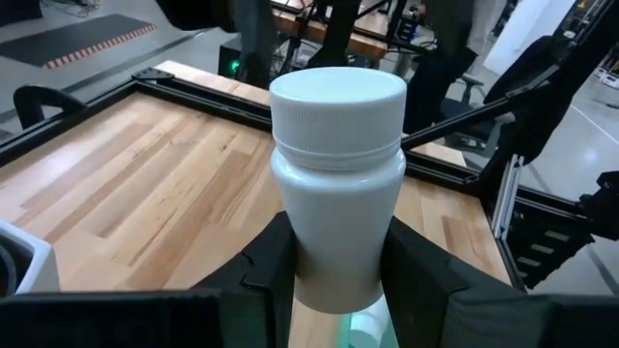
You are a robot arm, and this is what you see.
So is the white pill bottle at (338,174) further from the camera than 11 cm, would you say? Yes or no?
No.

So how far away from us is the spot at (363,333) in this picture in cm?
31.3 cm.

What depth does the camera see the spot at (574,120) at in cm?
I'd say 377.5 cm.

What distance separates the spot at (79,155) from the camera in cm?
45.9 cm or so.

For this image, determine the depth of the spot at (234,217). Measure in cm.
I'd say 44.1 cm.

